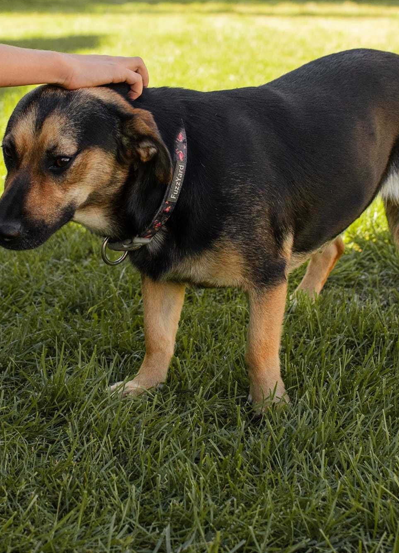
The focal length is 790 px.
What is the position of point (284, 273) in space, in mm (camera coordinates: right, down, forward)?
(291, -11, 2721)

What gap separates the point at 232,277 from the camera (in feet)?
8.67

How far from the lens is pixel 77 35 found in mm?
12097

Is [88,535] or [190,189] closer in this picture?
[88,535]

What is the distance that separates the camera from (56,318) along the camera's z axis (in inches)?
131

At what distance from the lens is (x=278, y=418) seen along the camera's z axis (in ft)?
8.57

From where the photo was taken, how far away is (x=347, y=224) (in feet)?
10.3

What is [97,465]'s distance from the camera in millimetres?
2350

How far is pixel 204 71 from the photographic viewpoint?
8.29m

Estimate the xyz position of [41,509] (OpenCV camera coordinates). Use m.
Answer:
(-0.43, 0.63, 2.16)

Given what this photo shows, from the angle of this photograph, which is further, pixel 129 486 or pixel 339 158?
pixel 339 158

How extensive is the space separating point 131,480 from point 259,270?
2.61ft

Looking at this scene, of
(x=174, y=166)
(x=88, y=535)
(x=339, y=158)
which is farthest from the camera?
(x=339, y=158)

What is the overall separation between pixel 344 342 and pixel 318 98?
95cm

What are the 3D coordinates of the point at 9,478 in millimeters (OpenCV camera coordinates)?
(-544, 580, 2292)

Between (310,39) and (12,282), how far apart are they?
31.1 feet

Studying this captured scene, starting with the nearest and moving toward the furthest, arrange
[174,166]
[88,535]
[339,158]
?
[88,535], [174,166], [339,158]

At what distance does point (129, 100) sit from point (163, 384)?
1.03 metres

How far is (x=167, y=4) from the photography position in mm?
20802

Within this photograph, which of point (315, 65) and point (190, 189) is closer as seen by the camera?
point (190, 189)

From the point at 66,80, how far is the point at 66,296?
4.31 feet

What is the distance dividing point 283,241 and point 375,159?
2.07 feet

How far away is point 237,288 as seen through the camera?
3.38m
